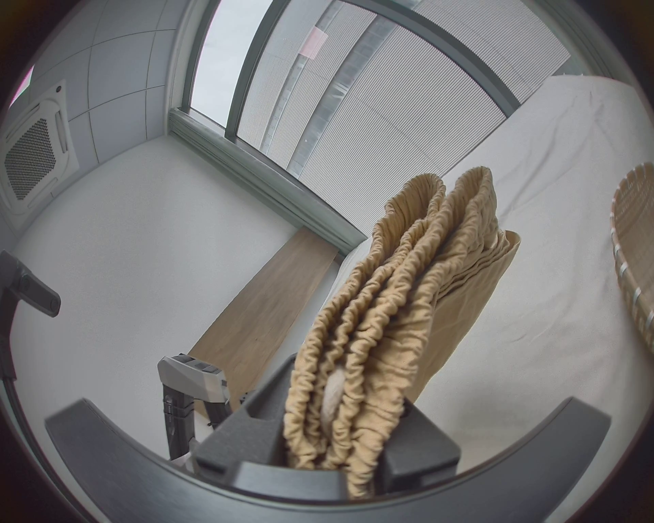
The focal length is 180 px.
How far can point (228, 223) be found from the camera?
1277mm

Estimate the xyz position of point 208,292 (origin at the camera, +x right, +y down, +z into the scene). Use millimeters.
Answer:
(-738, 192, 977)

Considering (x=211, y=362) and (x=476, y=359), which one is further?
(x=211, y=362)

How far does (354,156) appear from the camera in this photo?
3.667 ft

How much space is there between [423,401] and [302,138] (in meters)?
1.558

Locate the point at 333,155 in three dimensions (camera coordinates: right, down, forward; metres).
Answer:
(0.053, -0.783, 1.176)

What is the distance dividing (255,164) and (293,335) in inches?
52.38

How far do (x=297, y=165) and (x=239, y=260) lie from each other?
89.2 centimetres

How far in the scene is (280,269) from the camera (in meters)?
1.233

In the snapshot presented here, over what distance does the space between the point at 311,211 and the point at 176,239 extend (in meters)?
1.035

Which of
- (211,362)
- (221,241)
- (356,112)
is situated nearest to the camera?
(211,362)

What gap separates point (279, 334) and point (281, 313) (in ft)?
0.434

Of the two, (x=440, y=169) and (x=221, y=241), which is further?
(x=221, y=241)

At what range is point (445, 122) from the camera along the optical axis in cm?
73.7

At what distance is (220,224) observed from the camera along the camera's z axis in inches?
48.79

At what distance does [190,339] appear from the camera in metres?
0.791

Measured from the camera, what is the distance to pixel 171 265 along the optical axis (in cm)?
92.6

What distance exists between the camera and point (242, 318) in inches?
37.65

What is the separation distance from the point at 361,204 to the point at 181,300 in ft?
4.664

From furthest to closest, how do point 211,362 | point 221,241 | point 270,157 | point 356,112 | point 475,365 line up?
point 270,157
point 221,241
point 356,112
point 211,362
point 475,365

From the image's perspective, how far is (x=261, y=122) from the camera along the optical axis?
1.185 meters

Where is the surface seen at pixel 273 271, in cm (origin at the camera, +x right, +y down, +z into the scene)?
(-36.9, 6.4, 119.9)

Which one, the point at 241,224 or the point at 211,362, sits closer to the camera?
the point at 211,362
